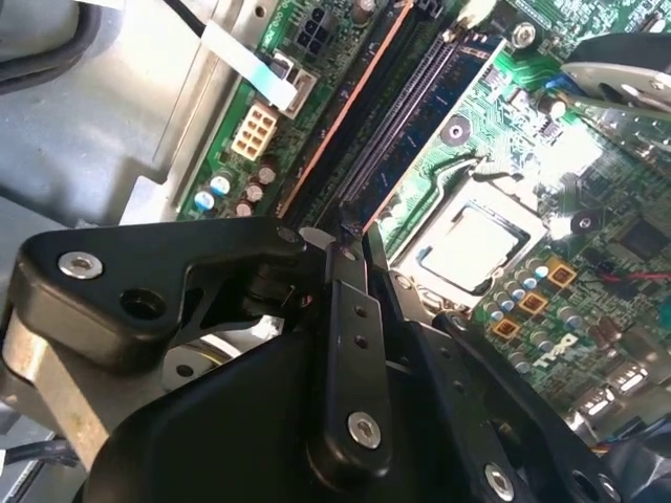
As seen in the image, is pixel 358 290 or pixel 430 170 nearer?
pixel 358 290

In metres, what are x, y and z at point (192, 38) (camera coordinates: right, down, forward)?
(-0.056, -0.084, 0.163)

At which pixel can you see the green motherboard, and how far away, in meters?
[524,126], 0.163 meters

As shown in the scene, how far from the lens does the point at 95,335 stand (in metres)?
0.064

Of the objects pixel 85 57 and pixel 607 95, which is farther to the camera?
pixel 85 57

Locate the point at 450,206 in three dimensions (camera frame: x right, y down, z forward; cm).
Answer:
(4.9, -1.9, 17.6)

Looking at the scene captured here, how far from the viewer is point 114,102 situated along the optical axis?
0.174 m

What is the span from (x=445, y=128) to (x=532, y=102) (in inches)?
1.35

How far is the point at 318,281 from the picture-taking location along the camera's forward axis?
11.0cm

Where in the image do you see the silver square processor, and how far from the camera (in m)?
(472, 241), 0.183 m

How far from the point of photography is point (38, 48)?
162mm

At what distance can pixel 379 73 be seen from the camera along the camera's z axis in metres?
0.147

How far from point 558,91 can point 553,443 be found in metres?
0.121

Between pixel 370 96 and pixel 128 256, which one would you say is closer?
pixel 128 256

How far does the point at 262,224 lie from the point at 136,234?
34 mm

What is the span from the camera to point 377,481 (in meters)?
0.061

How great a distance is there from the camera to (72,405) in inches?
2.46

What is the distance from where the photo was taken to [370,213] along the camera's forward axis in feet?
0.493

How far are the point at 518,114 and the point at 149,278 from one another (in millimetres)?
148
